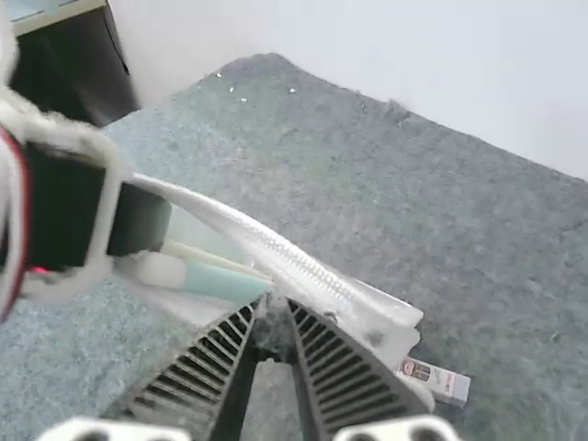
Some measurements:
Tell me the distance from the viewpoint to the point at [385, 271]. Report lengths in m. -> The depth of the point at [385, 271] is 0.370 meters.
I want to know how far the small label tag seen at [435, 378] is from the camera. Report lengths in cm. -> The estimated depth of the small label tag seen at [435, 378] from the camera is 28.8 centimeters.
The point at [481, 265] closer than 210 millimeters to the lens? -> nope
